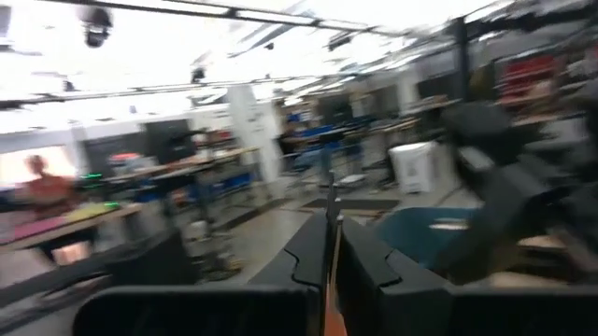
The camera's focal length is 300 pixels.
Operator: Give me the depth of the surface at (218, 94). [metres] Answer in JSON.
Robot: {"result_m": 5.19}
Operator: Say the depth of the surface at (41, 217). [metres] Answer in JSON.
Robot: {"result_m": 2.75}
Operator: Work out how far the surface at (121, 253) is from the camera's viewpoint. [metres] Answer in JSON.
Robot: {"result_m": 2.16}
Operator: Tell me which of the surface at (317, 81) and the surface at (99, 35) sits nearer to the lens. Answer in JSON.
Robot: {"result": "surface at (99, 35)"}
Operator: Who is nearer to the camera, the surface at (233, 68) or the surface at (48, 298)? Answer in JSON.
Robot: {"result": "surface at (48, 298)"}
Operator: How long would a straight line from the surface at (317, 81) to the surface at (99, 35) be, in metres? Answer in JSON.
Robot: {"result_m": 3.25}
